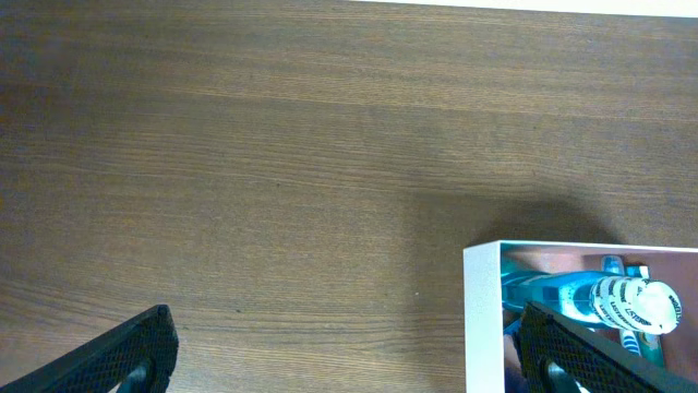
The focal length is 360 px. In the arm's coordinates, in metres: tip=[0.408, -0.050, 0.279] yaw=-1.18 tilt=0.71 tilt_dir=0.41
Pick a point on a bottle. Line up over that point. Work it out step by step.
Bottle: at (594, 298)
Where the gripper would land: (351, 298)
Error right in the image: about 0.162 m
Error up in the image: about 0.005 m
Image right, in the arm's axes = (cos(yaw), sin(yaw)) = (cos(-1.18), sin(-1.18)) = (0.381, -0.925)
Image up, in the arm's axes = (-sin(yaw), cos(yaw)) = (0.925, 0.381)
Move = error right * image right + error up * image up = 0.162 * (0.381, -0.925) + 0.005 * (0.925, 0.381) = (0.066, -0.148) m
Target = tip + move = (0.408, -0.050) + (0.066, -0.148) = (0.474, -0.198) m
Distance to move = sqrt(0.066^2 + (-0.148)^2) = 0.162 m
Lined up already (within 0.02 m)? 0.162 >= 0.02, so no
